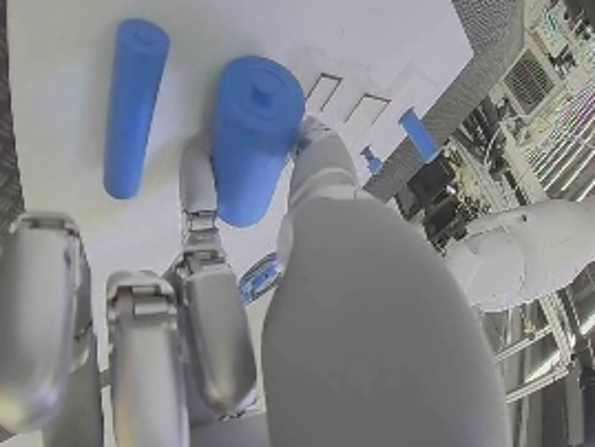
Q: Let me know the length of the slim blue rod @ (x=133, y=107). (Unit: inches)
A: 1.9 inches
